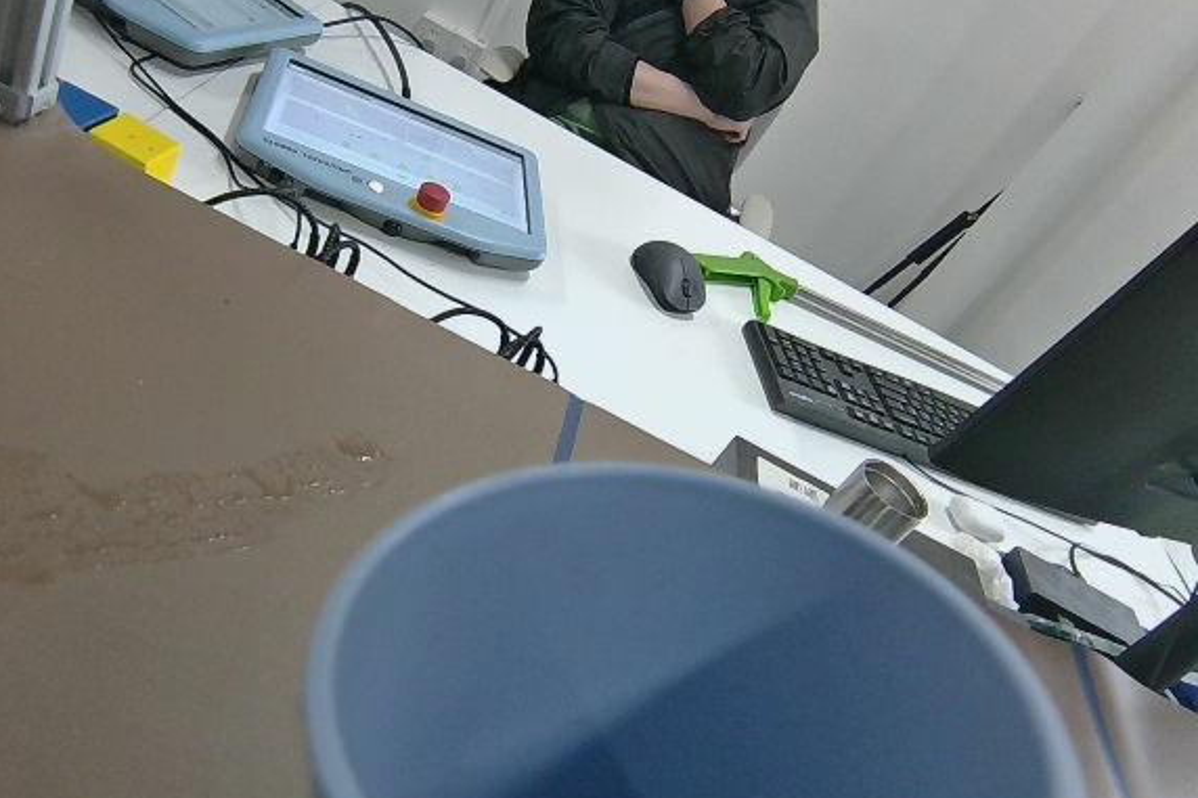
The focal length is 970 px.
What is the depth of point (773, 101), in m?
1.565
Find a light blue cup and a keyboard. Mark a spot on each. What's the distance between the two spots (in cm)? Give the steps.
Light blue cup: pixel (581, 662), depth ≈ 15.2 cm
Keyboard: pixel (817, 386), depth ≈ 99.4 cm
Offset across the image ≈ 28.8 cm
Depth offset = 99.4 − 15.2 = 84.2 cm
Straight-line distance = √(offset across the image² + depth offset²) = √(28.8² + 84.2²) = 89.0 cm
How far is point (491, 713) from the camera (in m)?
0.148
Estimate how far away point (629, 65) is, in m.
1.562
